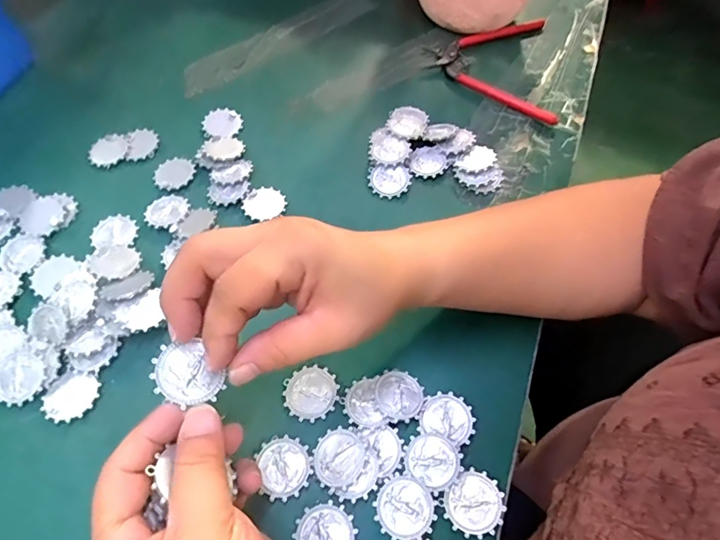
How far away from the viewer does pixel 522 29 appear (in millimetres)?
478

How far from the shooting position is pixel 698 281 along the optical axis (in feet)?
0.815

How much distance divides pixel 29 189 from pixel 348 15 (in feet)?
1.118

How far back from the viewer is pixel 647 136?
4.455 ft

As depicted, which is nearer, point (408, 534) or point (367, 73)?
point (408, 534)

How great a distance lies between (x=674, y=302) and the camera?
26.2 centimetres

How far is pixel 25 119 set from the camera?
0.400 m

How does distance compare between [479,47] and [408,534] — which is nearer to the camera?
[408,534]

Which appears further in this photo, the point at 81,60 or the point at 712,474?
the point at 81,60

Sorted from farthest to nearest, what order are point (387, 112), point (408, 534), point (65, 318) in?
point (387, 112) → point (65, 318) → point (408, 534)

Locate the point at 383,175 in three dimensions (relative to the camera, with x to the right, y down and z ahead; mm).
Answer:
(19, -76, 370)

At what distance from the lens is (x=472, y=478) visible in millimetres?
263

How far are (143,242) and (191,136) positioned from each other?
0.110 metres

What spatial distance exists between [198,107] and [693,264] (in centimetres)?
39.3

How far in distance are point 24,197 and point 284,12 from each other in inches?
12.24

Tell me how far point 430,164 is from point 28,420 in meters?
0.332

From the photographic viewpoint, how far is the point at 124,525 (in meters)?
0.186

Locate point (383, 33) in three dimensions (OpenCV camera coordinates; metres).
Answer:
(0.024, -0.240, 0.462)

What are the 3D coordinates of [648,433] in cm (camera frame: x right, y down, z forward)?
(13.2, 7.5, 20.8)

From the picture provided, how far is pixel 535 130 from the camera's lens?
1.334 feet

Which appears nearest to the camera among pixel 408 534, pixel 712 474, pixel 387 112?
pixel 712 474

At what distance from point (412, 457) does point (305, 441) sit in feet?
0.211

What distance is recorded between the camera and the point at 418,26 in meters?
0.474
